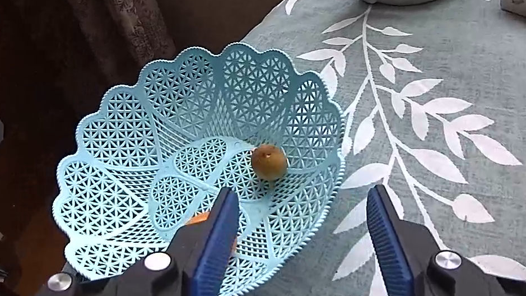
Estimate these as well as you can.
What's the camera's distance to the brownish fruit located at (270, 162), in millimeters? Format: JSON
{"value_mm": 239}
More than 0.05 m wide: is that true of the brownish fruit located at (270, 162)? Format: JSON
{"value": false}
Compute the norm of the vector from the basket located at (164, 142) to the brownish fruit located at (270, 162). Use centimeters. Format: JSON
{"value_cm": 11.1}
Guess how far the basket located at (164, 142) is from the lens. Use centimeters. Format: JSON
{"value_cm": 28.7}
